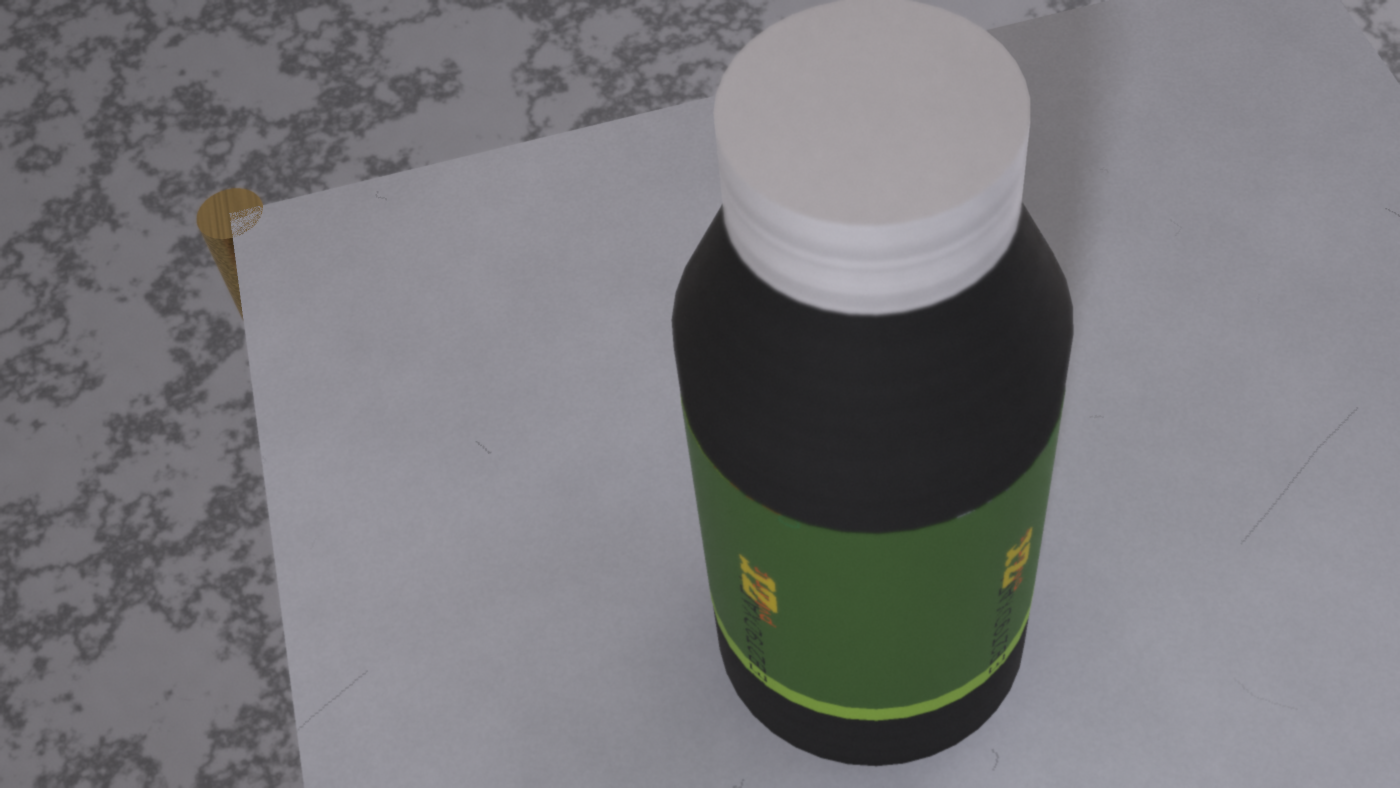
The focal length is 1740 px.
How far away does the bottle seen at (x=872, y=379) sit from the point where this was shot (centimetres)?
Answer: 17.3
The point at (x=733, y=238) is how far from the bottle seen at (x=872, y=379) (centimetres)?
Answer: 2.0
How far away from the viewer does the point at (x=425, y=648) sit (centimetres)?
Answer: 25.4
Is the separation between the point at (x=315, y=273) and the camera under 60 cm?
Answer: Yep
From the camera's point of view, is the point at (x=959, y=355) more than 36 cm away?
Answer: Nope
